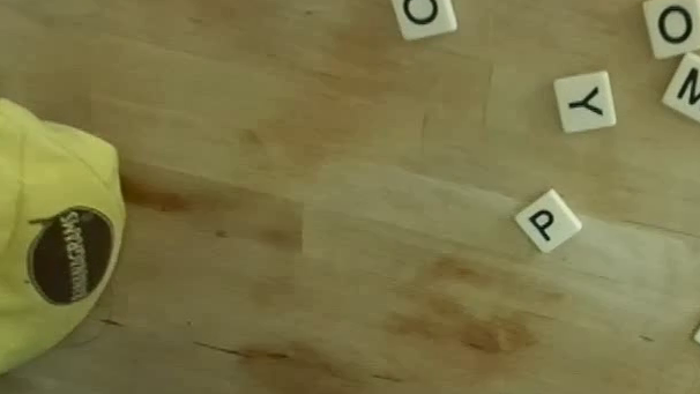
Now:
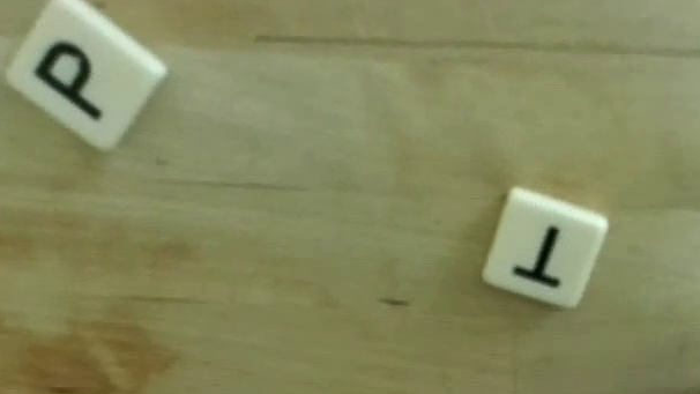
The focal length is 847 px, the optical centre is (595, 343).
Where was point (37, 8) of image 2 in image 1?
[538, 194]
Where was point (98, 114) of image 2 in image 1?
[548, 239]
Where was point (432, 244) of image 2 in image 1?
[673, 317]
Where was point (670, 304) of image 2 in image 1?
out of view
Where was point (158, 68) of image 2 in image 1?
[579, 225]
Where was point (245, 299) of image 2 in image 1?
[577, 323]
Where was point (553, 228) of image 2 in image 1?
out of view
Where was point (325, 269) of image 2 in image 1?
[619, 318]
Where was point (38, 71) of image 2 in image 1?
[530, 218]
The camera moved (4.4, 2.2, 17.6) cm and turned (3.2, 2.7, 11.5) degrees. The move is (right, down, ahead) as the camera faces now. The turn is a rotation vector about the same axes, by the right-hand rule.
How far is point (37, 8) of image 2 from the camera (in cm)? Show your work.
Match in image 1: (538, 194)
Lens distortion: small
With the camera's turn undone = (538, 194) rotated by (-3.2, -2.7, -11.5) degrees = (475, 260)
Disparity in x = 475 - 37 = 438 px
Pixels from centre = 475 - 595 = -120 px
Depth = (focal length · move right - pixels from centre · move ahead) / disparity = (847 · 4.4 - (-120) · 17.6) / 438 = (3726.8 - (-2112)) / 438 = 5838.8 / 438 = 13.3 cm
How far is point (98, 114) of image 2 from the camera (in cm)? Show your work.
Match in image 1: (548, 239)
Lens distortion: small
With the camera's turn undone = (548, 239) rotated by (-3.2, -2.7, -11.5) degrees = (493, 302)
Disparity in x = 493 - 98 = 395 px
Pixels from centre = 493 - 595 = -102 px
Depth = (focal length · move right - pixels from centre · move ahead) / disparity = (847 · 4.4 - (-102) · 17.6) / 395 = (3726.8 - (-1795.2)) / 395 = 5522 / 395 = 14.0 cm
